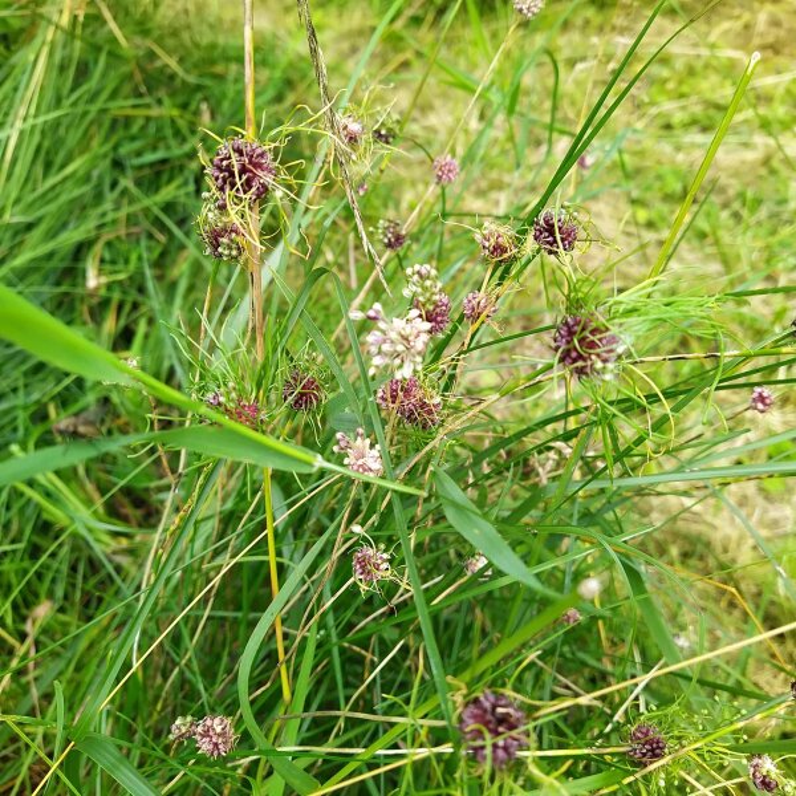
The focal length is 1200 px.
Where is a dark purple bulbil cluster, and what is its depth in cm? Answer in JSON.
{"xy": [494, 729], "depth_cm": 39.8}
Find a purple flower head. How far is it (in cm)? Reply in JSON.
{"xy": [587, 346], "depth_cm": 43.2}
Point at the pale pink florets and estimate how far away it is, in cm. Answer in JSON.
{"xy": [397, 341], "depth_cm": 45.0}
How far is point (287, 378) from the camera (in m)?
0.513
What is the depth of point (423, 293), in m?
0.475
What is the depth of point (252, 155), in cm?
46.2
